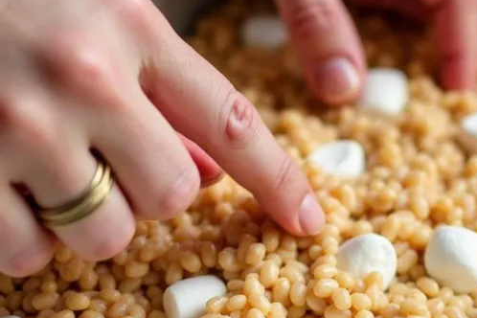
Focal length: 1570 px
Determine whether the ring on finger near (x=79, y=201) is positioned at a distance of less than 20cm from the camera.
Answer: No
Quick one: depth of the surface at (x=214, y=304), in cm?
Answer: 40cm
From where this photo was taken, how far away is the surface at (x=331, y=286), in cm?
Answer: 40cm
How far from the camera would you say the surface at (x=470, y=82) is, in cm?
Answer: 49cm
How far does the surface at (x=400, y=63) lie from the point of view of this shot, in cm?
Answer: 51cm
